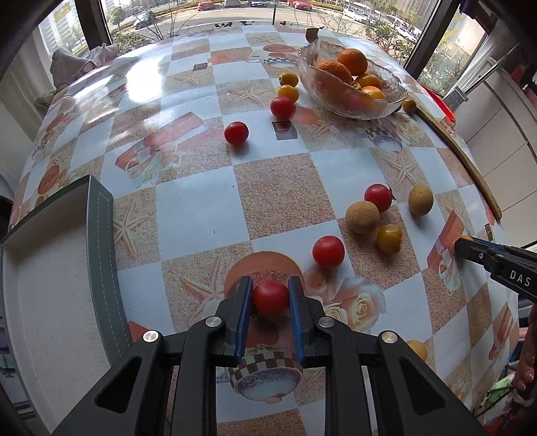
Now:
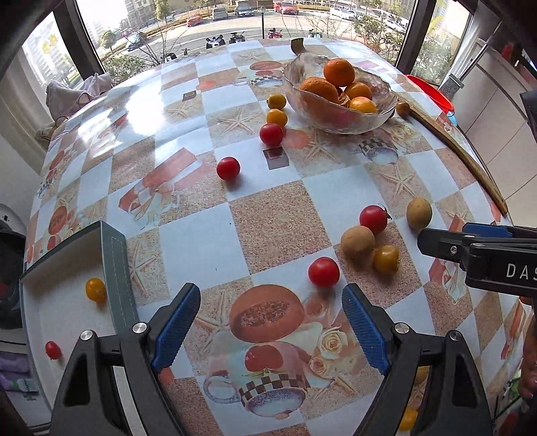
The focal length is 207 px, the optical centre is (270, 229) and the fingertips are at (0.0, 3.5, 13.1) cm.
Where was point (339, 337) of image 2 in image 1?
[339, 314]
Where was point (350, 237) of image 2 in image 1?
[356, 211]
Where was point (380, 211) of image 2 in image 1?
[385, 190]
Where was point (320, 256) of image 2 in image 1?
[325, 233]
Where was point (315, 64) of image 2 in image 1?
[329, 52]
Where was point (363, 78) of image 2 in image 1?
[374, 71]
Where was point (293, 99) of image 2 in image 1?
[307, 78]
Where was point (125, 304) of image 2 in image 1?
[105, 265]
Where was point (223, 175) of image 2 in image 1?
[230, 139]
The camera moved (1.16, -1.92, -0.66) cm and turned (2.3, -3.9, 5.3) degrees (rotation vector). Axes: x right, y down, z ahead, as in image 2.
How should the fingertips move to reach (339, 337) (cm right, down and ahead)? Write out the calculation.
Same point in image 1: (339, 314)
Lens distortion: too large to triangulate
Estimated depth: about 12.9 cm
Right of the camera: about 5.0 cm
Down from the camera: about 7.8 cm
Offset = (right, down, depth) - fingertips = (5.0, 7.8, 12.9) - (0.0, 3.5, 13.1) = (5.0, 4.3, -0.2) cm
Between the fingers? no
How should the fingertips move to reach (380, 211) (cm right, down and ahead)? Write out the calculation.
Same point in image 1: (385, 190)
Lens distortion: too large to triangulate
Estimated depth: about 14.2 cm
Right of the camera: about 8.3 cm
Down from the camera: about -1.4 cm
Offset = (right, down, depth) - fingertips = (8.3, -1.4, 14.2) - (0.0, 3.5, 13.1) = (8.3, -4.9, 1.1) cm
Between the fingers? no
